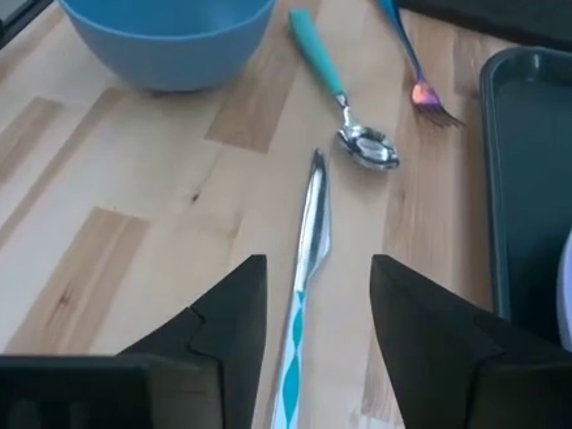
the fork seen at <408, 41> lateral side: right
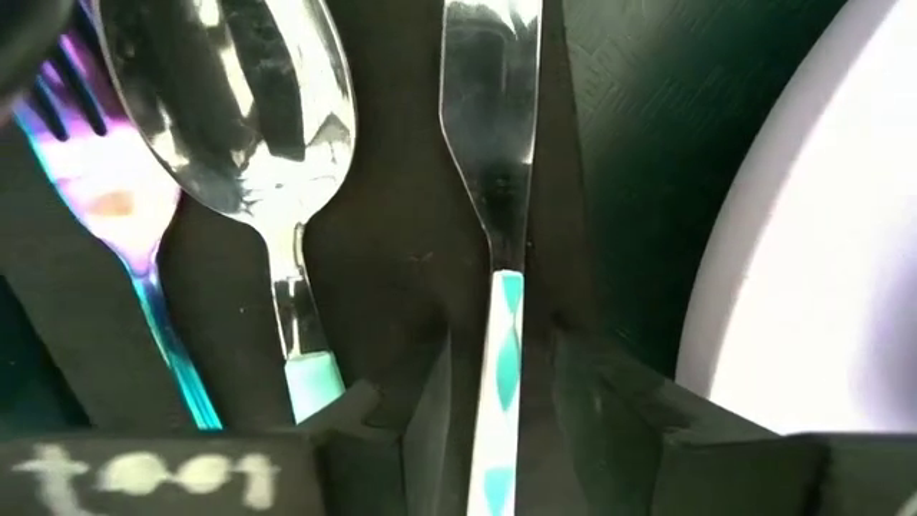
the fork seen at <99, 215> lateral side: left
